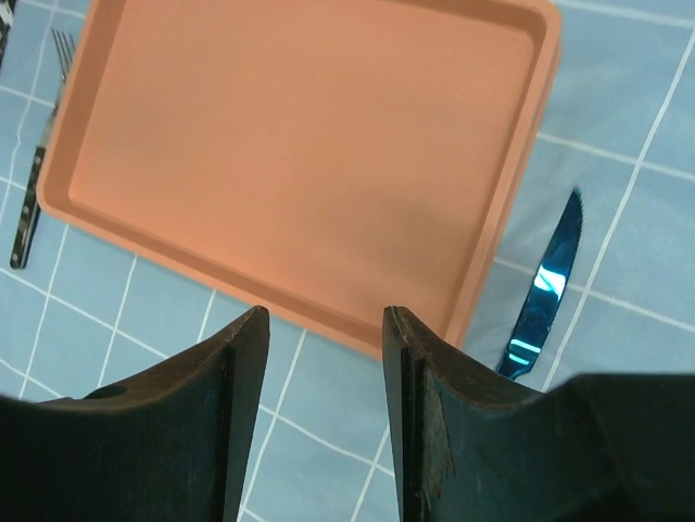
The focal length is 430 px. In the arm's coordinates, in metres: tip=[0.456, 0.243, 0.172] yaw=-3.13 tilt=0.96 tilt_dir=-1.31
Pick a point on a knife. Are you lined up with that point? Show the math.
Knife: at (544, 298)
Going straight down, the gripper lands at: (400, 297)
Offset right in the image ≈ 0.089 m
Offset up in the image ≈ 0.000 m
Image right, in the arm's axes = (cos(yaw), sin(yaw)) = (cos(-3.13), sin(-3.13)) = (-1.000, -0.012)
Image up, in the arm's axes = (-sin(yaw), cos(yaw)) = (0.012, -1.000)
Move = offset right · image right + offset up · image up = 0.089 · (-1.000, -0.012) + 0.000 · (0.012, -1.000) = (-0.089, -0.001) m
Target = tip + move = (0.456, 0.243) + (-0.089, -0.001) = (0.367, 0.242) m
Length of the move = √((-0.089)² + (-0.001)²) = 0.089 m
Lined up (within 0.02 m)? 0.089 ≥ 0.02, so no
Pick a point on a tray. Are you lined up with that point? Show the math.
Tray: at (317, 158)
Going straight down, the gripper lands at: (400, 297)
Offset right in the image ≈ -0.057 m
Offset up in the image ≈ 0.096 m
Image right, in the arm's axes = (cos(yaw), sin(yaw)) = (cos(-3.13), sin(-3.13)) = (-1.000, -0.012)
Image up, in the arm's axes = (-sin(yaw), cos(yaw)) = (0.012, -1.000)
Move = offset right · image right + offset up · image up = -0.057 · (-1.000, -0.012) + 0.096 · (0.012, -1.000) = (0.058, -0.095) m
Target = tip + move = (0.456, 0.243) + (0.058, -0.095) = (0.514, 0.148) m
Length of the move = √(0.058² + (-0.095)²) = 0.111 m
Lined up (within 0.02 m)? 0.111 ≥ 0.02, so no
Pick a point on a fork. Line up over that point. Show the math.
Fork: at (63, 40)
Going straight down, the gripper lands at: (400, 297)
Offset right in the image ≈ -0.303 m
Offset up in the image ≈ 0.224 m
Image right, in the arm's axes = (cos(yaw), sin(yaw)) = (cos(-3.13), sin(-3.13)) = (-1.000, -0.012)
Image up, in the arm's axes = (-sin(yaw), cos(yaw)) = (0.012, -1.000)
Move = offset right · image right + offset up · image up = -0.303 · (-1.000, -0.012) + 0.224 · (0.012, -1.000) = (0.306, -0.220) m
Target = tip + move = (0.456, 0.243) + (0.306, -0.220) = (0.762, 0.023) m
Length of the move = √(0.306² + (-0.220)²) = 0.377 m
Lined up already (within 0.02 m)? 0.377 ≥ 0.02, so no
